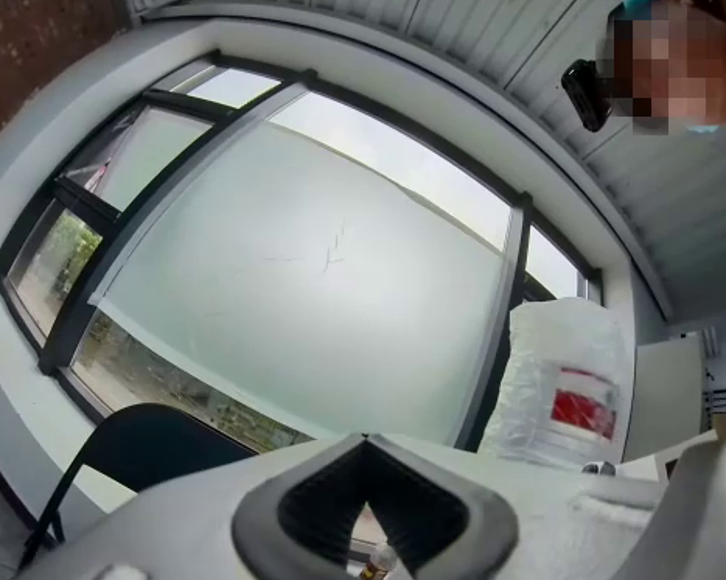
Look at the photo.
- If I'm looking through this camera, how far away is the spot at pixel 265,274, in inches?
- 34 in
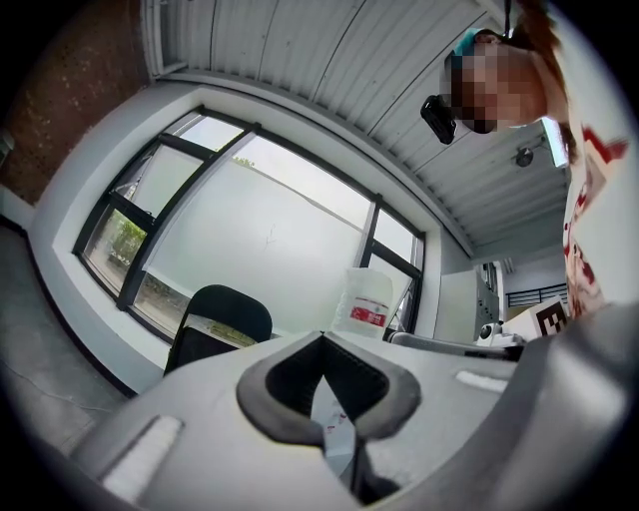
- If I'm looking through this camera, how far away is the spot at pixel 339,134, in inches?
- 50 in
